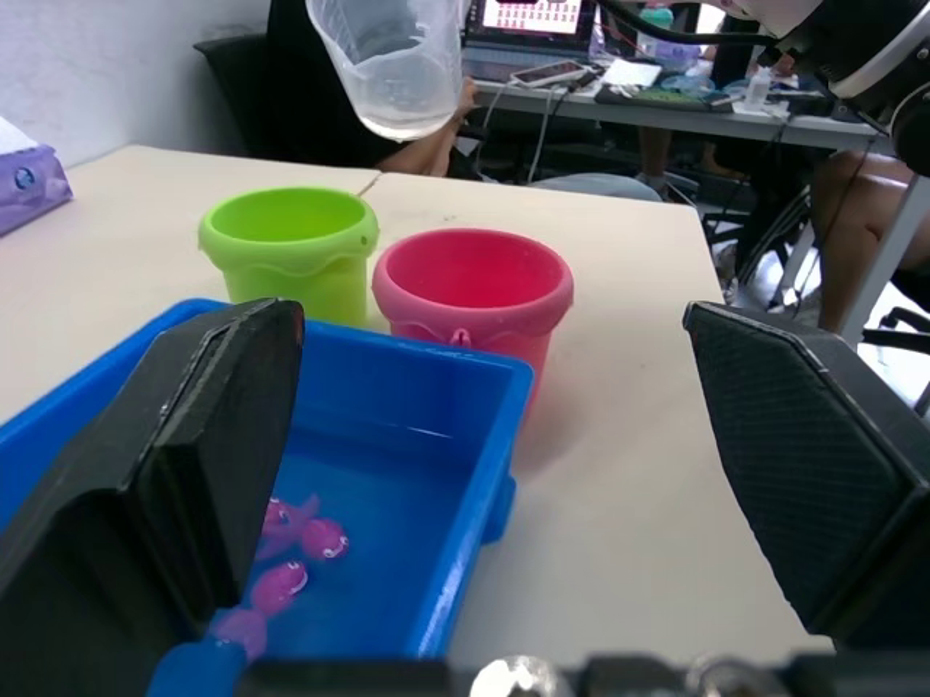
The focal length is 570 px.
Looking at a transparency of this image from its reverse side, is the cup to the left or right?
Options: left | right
right
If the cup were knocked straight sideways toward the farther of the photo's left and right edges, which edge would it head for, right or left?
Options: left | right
right
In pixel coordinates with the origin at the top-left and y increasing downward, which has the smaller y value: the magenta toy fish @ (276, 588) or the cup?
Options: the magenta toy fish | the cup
the cup
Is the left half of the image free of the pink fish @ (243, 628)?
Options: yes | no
no
